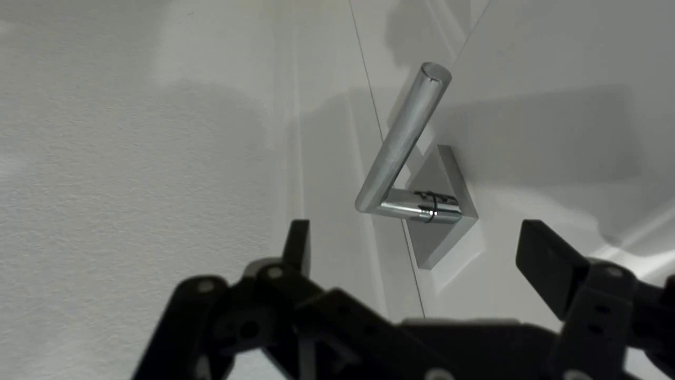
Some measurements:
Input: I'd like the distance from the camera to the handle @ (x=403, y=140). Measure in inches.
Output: I'd estimate 9.4 in.
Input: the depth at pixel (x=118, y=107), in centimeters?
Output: About 52.1 cm from the camera.
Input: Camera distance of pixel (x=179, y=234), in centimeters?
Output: Its depth is about 42.9 cm.
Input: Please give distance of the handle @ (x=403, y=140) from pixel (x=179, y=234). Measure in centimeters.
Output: Around 29.9 cm, point to point.
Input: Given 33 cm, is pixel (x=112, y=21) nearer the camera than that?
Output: no
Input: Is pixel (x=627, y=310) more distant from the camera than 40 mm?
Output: yes
